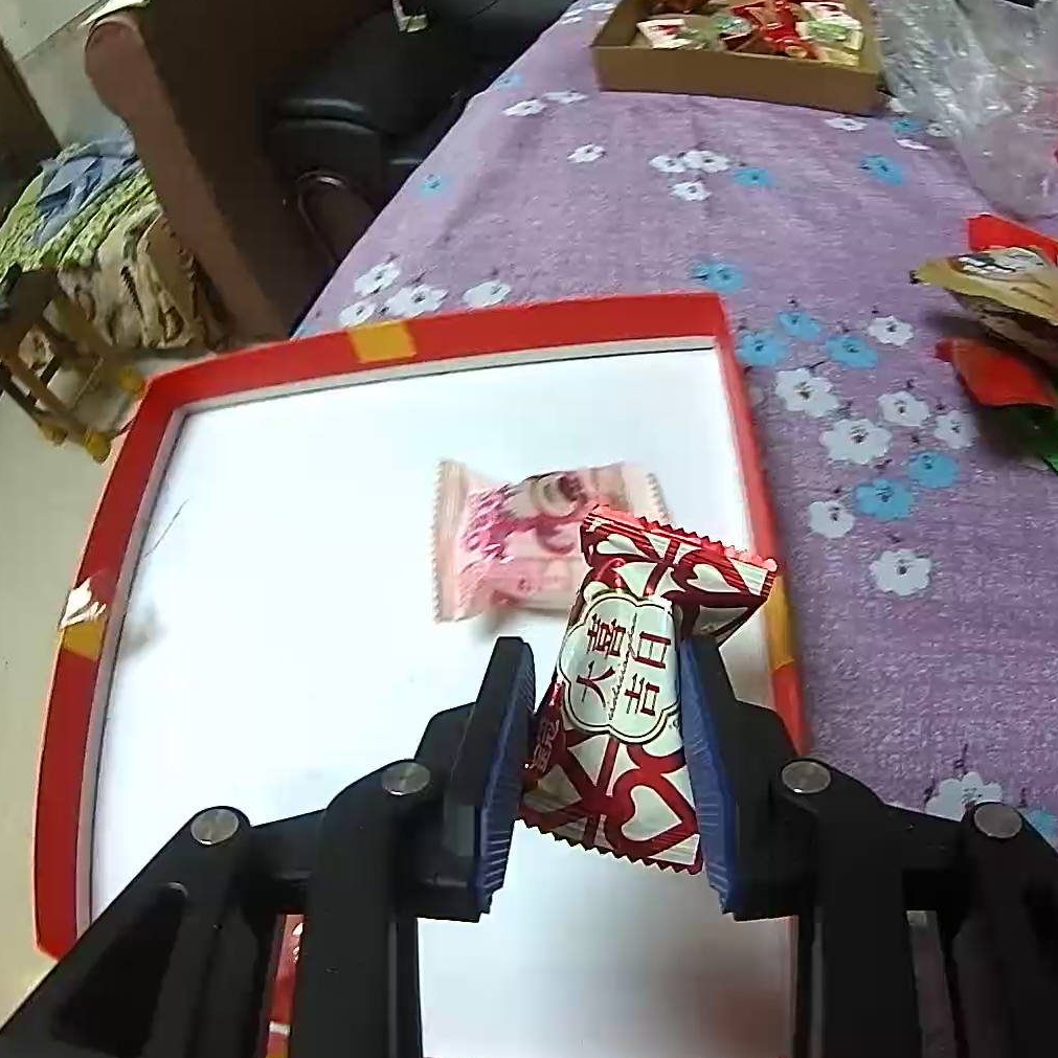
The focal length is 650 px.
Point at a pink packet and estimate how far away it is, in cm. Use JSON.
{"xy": [509, 544], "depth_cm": 18.6}
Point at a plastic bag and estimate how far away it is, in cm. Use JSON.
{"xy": [1038, 91], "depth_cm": 30.3}
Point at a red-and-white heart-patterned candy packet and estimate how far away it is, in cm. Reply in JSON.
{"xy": [608, 786], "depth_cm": 10.7}
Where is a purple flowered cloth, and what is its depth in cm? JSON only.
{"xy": [974, 606], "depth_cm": 19.9}
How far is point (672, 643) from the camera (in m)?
0.118
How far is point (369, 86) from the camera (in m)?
1.026
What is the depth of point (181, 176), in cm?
95.2
